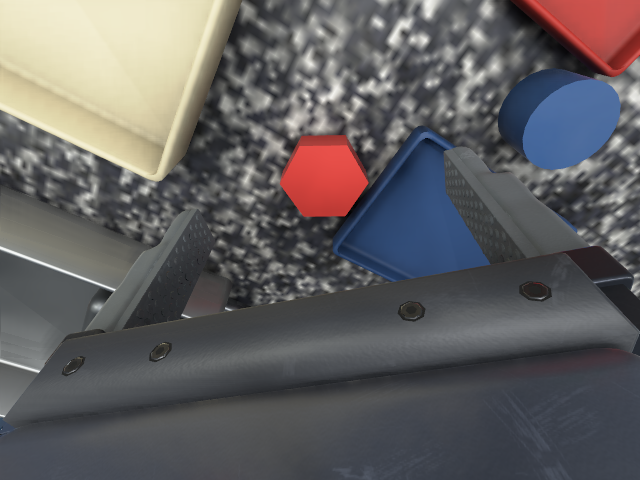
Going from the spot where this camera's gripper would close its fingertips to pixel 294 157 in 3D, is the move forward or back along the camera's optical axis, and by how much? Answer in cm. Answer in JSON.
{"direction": "forward", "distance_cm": 2.0}

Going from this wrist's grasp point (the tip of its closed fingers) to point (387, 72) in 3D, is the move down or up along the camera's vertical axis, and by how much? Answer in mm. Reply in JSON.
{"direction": "up", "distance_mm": 64}

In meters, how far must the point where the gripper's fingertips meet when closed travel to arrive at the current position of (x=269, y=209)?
0.065

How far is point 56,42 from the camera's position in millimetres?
158

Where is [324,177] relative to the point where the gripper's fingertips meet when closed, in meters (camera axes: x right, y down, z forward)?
(0.003, -0.015, 0.026)

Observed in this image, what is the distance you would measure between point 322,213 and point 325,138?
41 mm

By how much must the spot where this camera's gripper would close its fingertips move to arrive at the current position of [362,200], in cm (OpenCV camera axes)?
(2.6, -0.5, 4.6)

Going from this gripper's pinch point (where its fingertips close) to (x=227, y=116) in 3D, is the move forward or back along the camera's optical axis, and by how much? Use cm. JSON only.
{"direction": "forward", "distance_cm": 2.5}

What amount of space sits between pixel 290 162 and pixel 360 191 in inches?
1.61

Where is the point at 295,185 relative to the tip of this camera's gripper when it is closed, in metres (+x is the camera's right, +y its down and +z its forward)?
(-0.013, -0.011, 0.029)

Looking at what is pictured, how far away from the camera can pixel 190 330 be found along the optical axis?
0.072 metres

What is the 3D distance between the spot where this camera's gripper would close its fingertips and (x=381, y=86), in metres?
0.068

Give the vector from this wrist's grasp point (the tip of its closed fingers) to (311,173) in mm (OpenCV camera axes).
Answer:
(-4, -17, 25)

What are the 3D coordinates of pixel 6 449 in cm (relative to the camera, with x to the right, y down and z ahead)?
(-5.4, 3.6, 5.8)

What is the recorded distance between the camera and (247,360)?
61 mm

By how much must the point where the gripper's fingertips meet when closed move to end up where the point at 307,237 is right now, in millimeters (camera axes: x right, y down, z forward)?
(-8, 17, 69)

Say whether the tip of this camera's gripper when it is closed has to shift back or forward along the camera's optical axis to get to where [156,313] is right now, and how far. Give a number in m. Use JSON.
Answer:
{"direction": "back", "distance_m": 0.040}

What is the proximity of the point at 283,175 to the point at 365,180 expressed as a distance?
44mm

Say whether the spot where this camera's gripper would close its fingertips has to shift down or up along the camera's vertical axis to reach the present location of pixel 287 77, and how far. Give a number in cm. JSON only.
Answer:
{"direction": "up", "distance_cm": 6.2}

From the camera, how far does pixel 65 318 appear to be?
0.269 metres
